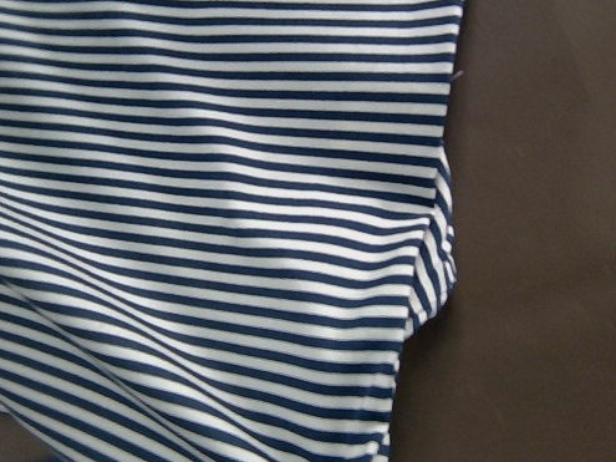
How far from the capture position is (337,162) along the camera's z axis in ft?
0.76

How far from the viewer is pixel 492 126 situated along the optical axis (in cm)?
22.1

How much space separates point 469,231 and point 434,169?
28mm

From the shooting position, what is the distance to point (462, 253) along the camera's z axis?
227mm

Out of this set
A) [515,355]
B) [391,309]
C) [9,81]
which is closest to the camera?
[391,309]

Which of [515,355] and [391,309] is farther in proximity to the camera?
[515,355]

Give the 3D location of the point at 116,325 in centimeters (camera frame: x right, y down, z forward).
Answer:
(-6.9, 3.4, 21.0)

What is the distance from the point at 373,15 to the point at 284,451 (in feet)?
0.57

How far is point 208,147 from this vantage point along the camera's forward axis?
0.23 meters

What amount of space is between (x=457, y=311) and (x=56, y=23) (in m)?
0.21

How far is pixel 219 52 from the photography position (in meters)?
0.24

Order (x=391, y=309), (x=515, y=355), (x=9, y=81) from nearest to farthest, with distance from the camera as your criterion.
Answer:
(x=391, y=309) < (x=515, y=355) < (x=9, y=81)

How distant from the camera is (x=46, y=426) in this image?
0.20 meters

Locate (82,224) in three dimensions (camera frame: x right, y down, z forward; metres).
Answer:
(-0.092, -0.003, 0.235)

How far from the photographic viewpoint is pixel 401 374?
235mm

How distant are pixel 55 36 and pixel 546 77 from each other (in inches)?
8.22

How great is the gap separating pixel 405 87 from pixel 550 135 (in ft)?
0.19

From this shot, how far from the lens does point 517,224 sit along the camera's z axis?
223mm

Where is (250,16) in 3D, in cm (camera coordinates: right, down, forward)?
(-2.5, -9.2, 24.5)

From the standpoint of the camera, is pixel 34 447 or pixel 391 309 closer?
pixel 391 309

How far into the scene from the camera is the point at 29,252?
0.22m

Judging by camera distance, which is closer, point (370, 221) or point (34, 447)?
point (370, 221)

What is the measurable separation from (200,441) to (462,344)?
10.4 centimetres
